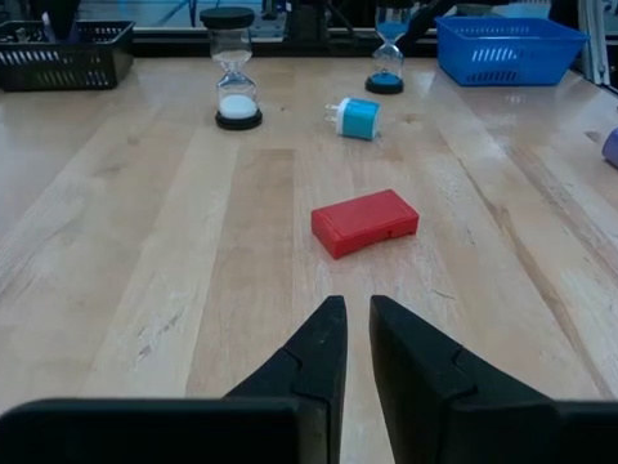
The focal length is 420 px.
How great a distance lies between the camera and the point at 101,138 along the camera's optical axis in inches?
15.17

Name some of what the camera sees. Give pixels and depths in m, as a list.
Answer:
- red block (365, 223): 0.257 m
- white-sand hourglass (237, 70): 0.387 m
- blue-and-white adapter (354, 119): 0.370 m

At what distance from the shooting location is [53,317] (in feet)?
0.716

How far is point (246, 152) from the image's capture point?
14.29 inches

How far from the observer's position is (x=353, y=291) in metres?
0.232

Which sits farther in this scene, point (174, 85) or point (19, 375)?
point (174, 85)

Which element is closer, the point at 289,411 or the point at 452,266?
the point at 289,411

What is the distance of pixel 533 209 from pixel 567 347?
0.408ft

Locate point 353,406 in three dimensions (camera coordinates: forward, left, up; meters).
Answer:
(0.178, -0.019, -0.075)

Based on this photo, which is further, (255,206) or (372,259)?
(255,206)

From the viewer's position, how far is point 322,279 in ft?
0.789

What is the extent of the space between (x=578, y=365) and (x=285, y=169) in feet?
0.779

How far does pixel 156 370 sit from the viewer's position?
7.60 inches

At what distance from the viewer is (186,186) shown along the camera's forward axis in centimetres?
32.1

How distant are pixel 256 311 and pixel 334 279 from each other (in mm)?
48

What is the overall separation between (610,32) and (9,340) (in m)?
0.813

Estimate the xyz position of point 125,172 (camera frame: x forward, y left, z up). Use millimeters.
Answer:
(338, 148, 48)

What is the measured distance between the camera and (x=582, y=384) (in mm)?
185
